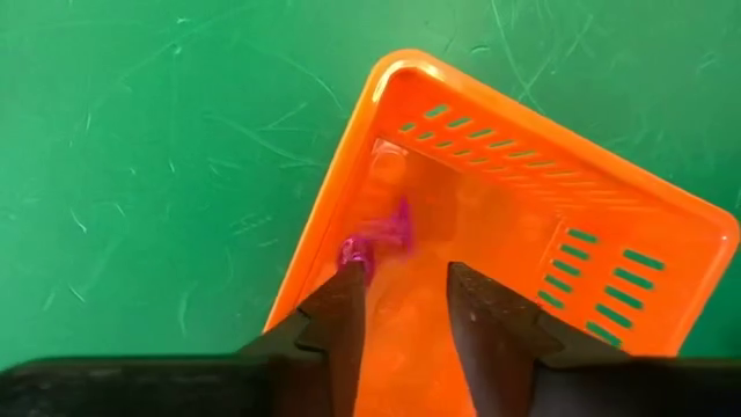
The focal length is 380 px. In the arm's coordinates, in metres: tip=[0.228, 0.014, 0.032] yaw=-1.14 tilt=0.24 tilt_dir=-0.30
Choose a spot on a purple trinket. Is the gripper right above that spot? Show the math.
Purple trinket: pixel (401, 231)
Going straight down, the gripper lands at: (385, 245)
Error right in the picture: about 0.007 m
Error up in the picture: about 0.006 m
Picture right, in the arm's axes = (cos(yaw), sin(yaw)) = (cos(-1.14), sin(-1.14)) = (0.418, -0.909)
Picture up, in the arm's axes = (-sin(yaw), cos(yaw)) = (0.909, 0.418)
Move = error right * picture right + error up * picture up = 0.007 * (0.418, -0.909) + 0.006 * (0.909, 0.418) = (0.008, -0.004) m
Goal = tip + move = (0.228, 0.014) + (0.008, -0.004) = (0.236, 0.010) m
Distance to move = sqrt(0.008^2 + (-0.004)^2) = 0.009 m
Lined up (within 0.02 m)? 0.009 < 0.02, so yes
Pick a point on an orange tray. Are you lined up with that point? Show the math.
Orange tray: pixel (602, 214)
Going straight down, the gripper lands at: (385, 245)
Error right in the picture: about 0.072 m
Error up in the picture: about 0.014 m
Picture right, in the arm's axes = (cos(yaw), sin(yaw)) = (cos(-1.14), sin(-1.14)) = (0.418, -0.909)
Picture up, in the arm's axes = (-sin(yaw), cos(yaw)) = (0.909, 0.418)
Move = error right * picture right + error up * picture up = 0.072 * (0.418, -0.909) + 0.014 * (0.909, 0.418) = (0.043, -0.060) m
Goal = tip + move = (0.228, 0.014) + (0.043, -0.060) = (0.271, -0.046) m
Distance to move = sqrt(0.043^2 + (-0.060)^2) = 0.074 m
Lined up (within 0.02 m)? 0.074 >= 0.02, so no
